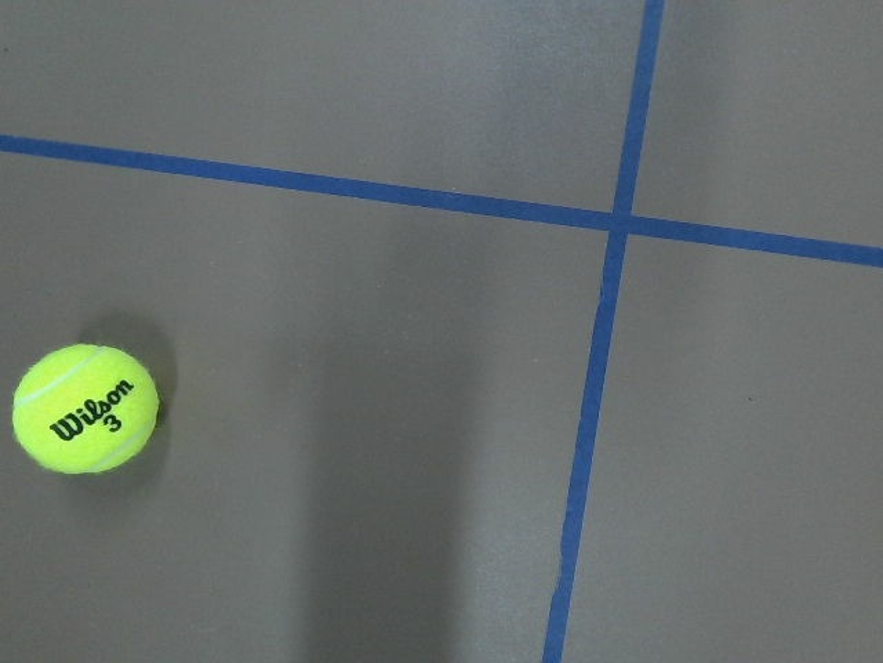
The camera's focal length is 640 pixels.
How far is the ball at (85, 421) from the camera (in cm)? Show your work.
Real size ≈ 6.6 cm
Edge pixels: (85, 344), (85, 473)
Apparent size = 473 - 344 = 129 px
Depth = focal length * real size / apparent size = 640 * 6.6 / 129 = 32.7 cm
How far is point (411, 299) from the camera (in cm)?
36.2
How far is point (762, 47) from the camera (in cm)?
34.3
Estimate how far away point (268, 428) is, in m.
0.37
